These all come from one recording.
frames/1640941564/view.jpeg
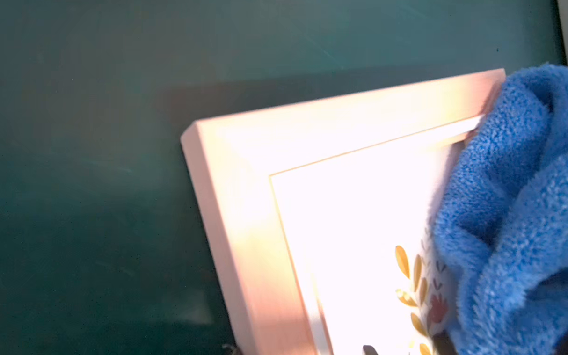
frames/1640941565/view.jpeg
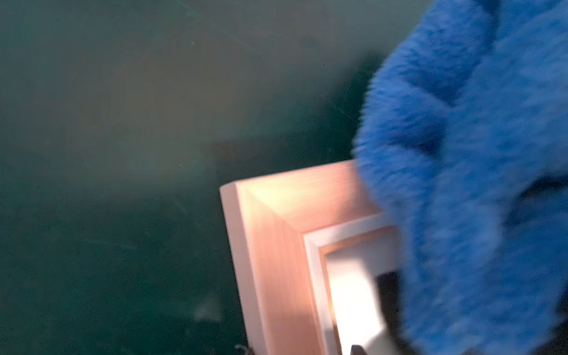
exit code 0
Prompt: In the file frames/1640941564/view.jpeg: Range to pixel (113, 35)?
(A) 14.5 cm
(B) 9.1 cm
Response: B

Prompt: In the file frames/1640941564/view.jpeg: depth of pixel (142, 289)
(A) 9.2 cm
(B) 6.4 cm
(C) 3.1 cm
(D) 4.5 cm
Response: A

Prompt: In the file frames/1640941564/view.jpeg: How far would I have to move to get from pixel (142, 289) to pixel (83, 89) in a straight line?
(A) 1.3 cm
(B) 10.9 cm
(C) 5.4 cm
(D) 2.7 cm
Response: C

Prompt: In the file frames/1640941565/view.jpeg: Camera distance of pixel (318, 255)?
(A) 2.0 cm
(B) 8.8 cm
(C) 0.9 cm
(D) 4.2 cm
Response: B

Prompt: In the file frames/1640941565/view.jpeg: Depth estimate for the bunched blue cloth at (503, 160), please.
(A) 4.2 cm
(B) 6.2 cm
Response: B

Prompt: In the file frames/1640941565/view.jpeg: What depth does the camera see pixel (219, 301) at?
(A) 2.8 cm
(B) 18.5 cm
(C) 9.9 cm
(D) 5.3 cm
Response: C

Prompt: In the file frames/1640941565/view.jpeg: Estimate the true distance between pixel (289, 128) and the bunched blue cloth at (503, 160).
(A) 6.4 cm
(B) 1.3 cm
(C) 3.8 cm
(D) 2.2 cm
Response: A

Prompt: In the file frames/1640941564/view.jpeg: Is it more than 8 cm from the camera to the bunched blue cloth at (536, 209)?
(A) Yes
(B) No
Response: A

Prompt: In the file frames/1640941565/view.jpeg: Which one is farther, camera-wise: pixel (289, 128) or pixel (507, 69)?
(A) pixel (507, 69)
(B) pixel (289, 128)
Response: B

